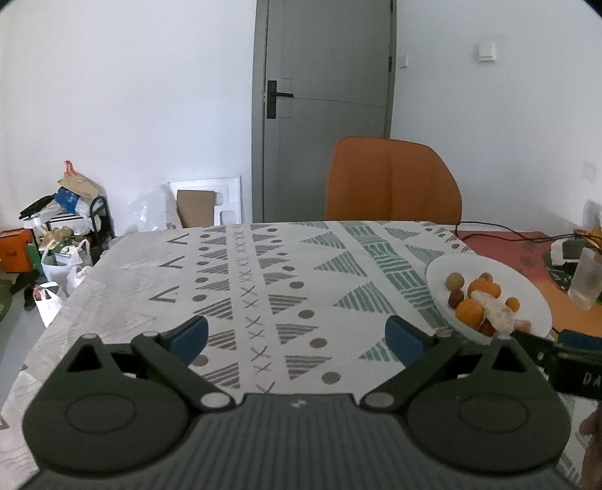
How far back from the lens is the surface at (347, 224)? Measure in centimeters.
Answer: 56.9 centimeters
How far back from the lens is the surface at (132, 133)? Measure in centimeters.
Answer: 139.2 centimeters
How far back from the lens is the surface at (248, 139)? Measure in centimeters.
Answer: 156.7 centimeters
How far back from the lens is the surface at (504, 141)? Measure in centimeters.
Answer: 79.2 centimeters
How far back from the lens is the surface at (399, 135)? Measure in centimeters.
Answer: 156.9 centimeters
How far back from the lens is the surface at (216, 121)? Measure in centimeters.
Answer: 147.7 centimeters
